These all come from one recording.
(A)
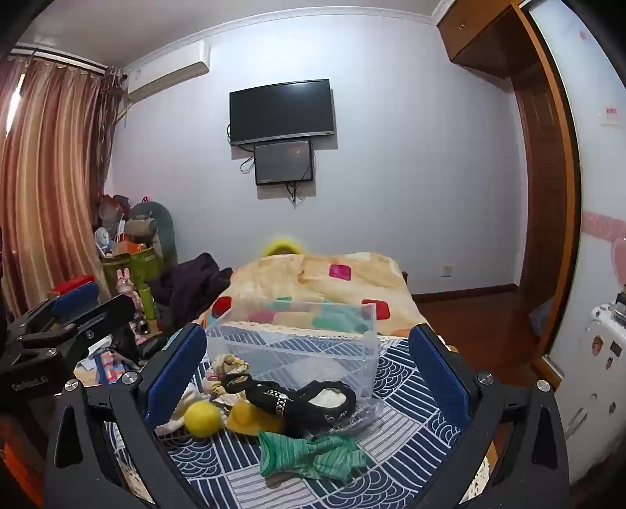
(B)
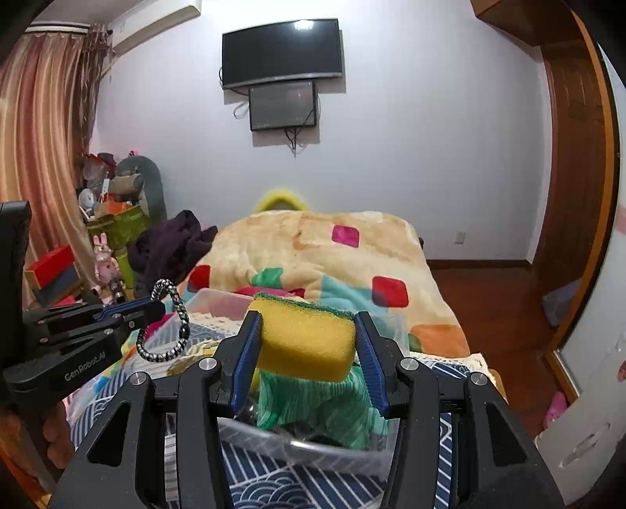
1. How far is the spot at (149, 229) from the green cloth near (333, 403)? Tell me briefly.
About 3 feet, straight-line.
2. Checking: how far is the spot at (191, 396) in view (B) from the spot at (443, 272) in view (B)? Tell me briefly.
Around 6 feet, point to point.
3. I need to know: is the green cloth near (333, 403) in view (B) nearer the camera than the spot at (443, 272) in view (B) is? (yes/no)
Yes
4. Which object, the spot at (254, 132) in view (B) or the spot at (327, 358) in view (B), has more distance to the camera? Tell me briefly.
Probably the spot at (254, 132) in view (B).
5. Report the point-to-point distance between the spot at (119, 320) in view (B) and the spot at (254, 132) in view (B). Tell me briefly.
Around 5 feet, point to point.
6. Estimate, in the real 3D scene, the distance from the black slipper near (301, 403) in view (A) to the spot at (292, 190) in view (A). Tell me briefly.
It comes to 5 feet.
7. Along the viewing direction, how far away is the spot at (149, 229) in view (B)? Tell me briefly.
About 3 feet.
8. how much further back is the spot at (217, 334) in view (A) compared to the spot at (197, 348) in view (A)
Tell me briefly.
The gap is 1 foot.
